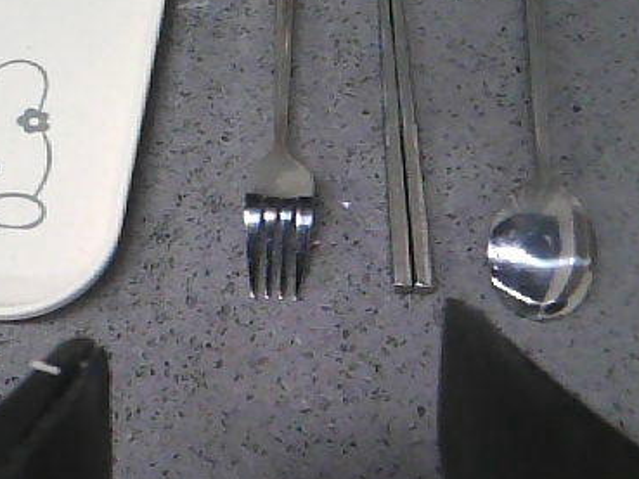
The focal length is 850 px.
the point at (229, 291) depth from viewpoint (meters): 0.29
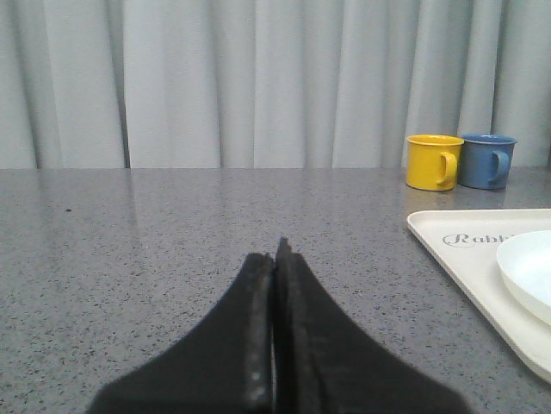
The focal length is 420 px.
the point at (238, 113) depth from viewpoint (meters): 0.70
